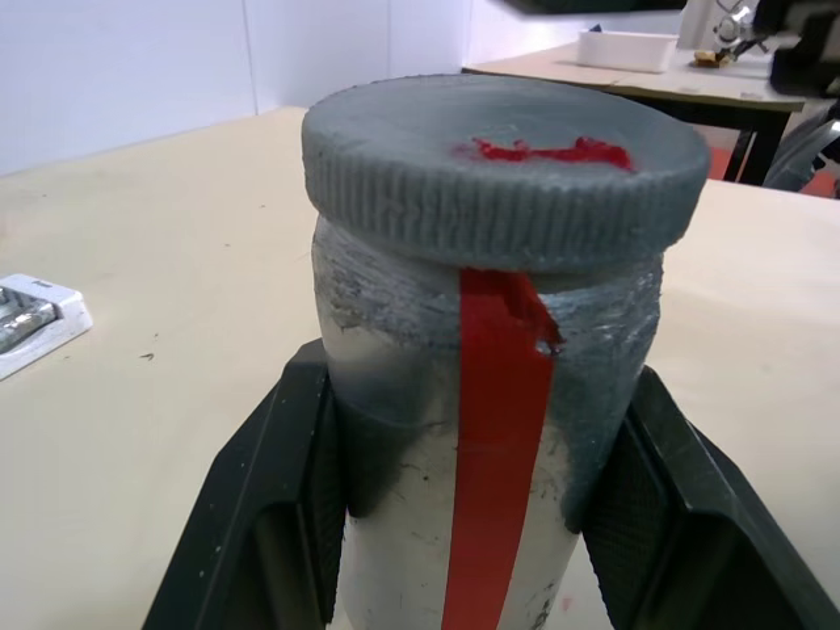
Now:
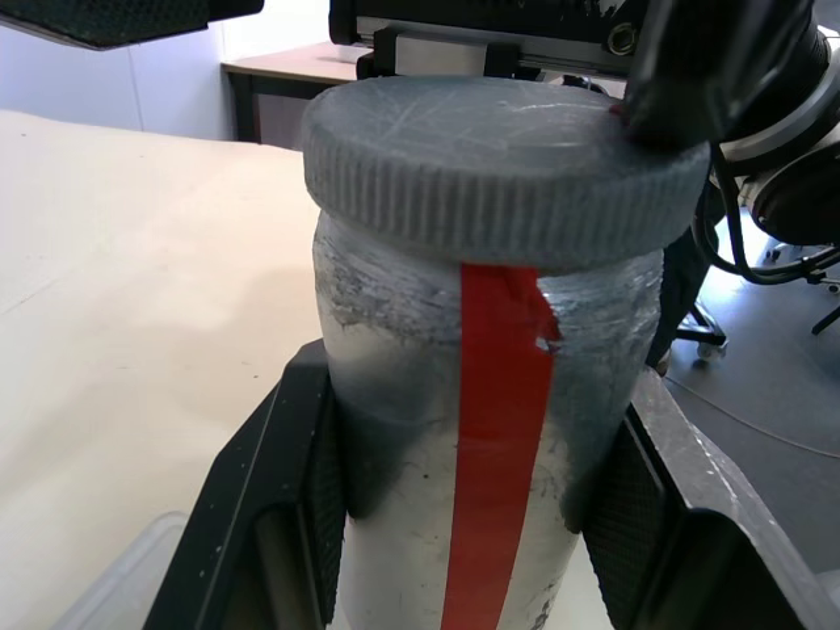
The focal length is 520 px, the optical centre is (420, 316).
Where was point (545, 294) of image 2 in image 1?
moved
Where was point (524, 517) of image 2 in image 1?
on the gripper
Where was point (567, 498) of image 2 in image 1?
on the gripper
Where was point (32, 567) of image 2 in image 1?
hidden
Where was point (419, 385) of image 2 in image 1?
on the gripper
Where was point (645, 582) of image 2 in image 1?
on the gripper
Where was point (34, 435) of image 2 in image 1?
hidden
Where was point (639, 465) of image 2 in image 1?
on the gripper
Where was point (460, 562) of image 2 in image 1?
on the gripper
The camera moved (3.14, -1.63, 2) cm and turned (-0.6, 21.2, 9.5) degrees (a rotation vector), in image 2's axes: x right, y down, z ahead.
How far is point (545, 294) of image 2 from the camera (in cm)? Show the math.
In image 1: it moved, so can't triangulate
Depth ≈ 5.5 cm
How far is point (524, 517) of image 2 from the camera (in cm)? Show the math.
In image 1: it moves with the camera, so can't triangulate
Depth ≈ 6.8 cm
